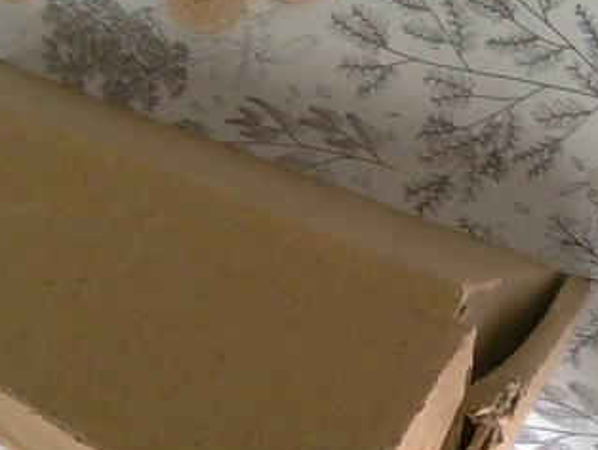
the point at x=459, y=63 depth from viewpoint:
261 millimeters
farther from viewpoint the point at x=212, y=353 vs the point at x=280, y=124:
the point at x=280, y=124
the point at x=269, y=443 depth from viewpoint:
82 millimeters
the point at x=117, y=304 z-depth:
98 millimeters
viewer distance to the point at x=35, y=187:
115 millimeters
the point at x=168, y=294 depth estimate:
99 millimeters
